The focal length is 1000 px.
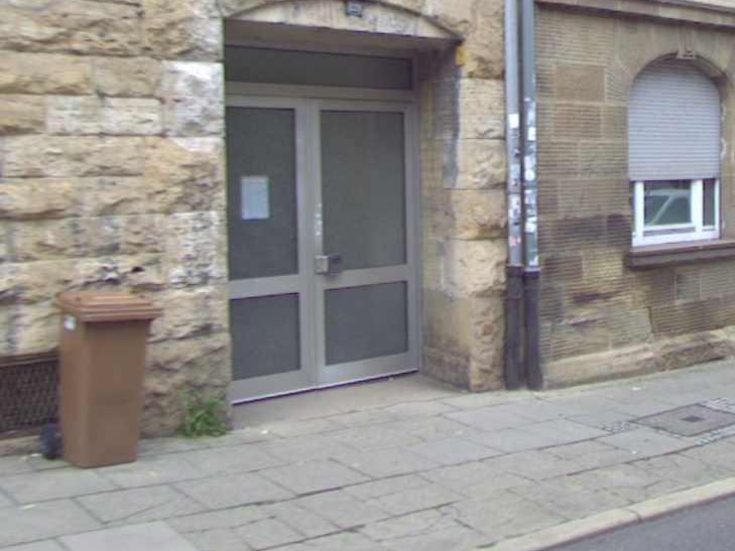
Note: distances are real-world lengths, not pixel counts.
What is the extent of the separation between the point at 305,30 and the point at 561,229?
103 inches

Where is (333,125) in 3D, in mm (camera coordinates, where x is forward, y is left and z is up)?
(7760, 253, 1124)

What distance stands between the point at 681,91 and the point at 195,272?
17.2 ft

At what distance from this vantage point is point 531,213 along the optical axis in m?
7.90

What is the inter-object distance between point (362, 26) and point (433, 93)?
3.79 ft

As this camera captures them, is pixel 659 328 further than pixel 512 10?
Yes

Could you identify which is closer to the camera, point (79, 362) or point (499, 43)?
point (79, 362)

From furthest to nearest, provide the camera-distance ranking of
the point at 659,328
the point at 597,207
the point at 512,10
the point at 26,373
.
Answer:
the point at 659,328 > the point at 597,207 > the point at 512,10 > the point at 26,373

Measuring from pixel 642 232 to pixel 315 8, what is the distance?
153 inches

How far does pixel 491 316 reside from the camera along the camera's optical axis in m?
7.93

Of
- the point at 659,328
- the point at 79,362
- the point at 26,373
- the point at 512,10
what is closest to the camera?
the point at 79,362

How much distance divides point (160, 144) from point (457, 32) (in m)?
2.60

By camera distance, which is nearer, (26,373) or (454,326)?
(26,373)

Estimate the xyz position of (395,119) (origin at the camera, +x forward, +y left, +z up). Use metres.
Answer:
(8.25, -0.24, 1.25)

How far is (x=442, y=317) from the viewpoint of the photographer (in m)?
8.22

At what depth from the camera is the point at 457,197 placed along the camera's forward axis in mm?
7922

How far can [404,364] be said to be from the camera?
8380mm

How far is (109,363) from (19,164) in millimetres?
1215

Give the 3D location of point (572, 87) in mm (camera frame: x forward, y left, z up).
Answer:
(8182, -1719, 1513)

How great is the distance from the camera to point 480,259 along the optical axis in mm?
7871

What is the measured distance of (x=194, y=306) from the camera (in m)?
6.47

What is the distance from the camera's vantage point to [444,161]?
8055 mm

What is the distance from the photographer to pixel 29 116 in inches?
228
